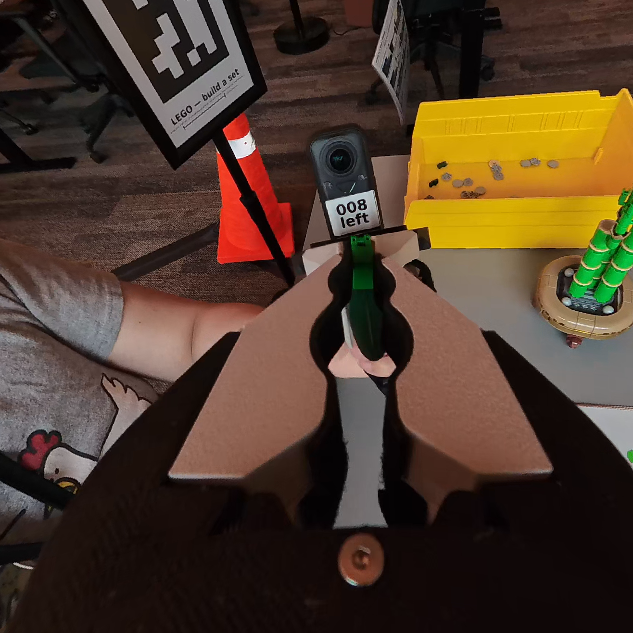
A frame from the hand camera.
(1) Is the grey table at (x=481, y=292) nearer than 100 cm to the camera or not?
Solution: yes
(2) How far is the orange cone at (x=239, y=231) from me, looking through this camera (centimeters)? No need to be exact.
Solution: 147
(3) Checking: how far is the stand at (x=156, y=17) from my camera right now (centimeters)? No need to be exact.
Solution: 55
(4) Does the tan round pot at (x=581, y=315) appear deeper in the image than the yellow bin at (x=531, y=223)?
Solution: no
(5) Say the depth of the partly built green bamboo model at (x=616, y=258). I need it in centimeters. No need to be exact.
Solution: 32
